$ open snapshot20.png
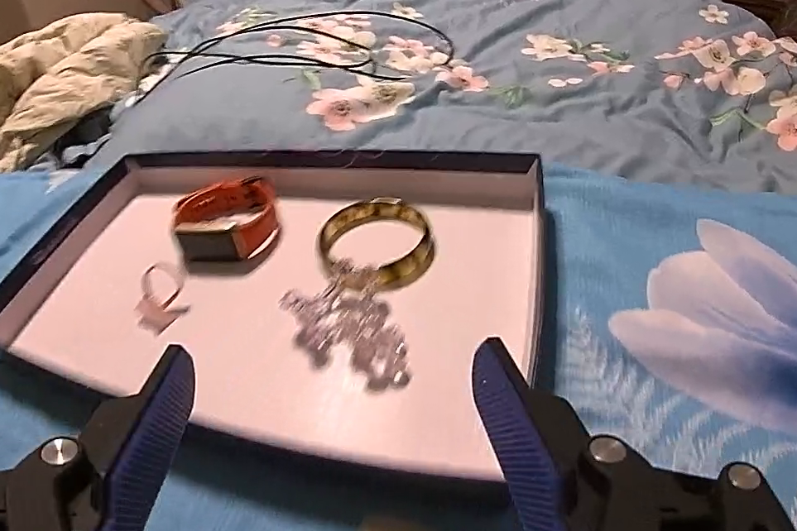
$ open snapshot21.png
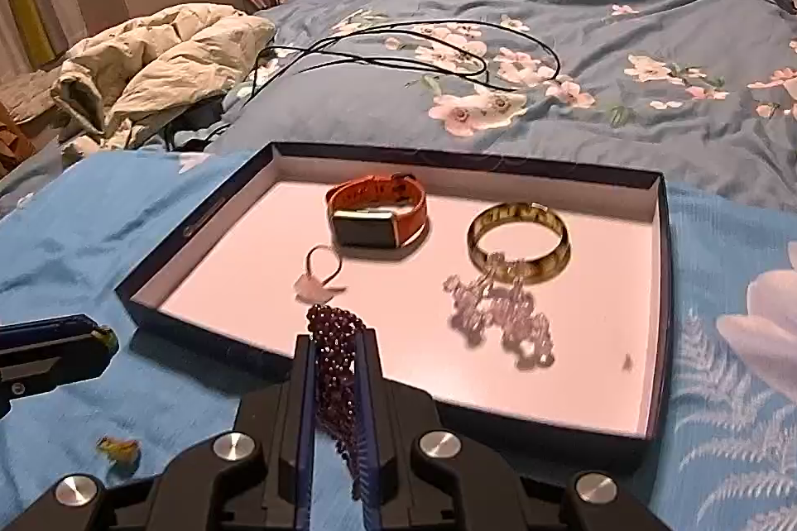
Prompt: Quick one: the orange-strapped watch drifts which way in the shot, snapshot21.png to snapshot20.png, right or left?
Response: Left.

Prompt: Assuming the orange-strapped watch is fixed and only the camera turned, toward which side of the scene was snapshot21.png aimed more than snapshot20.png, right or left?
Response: Left.

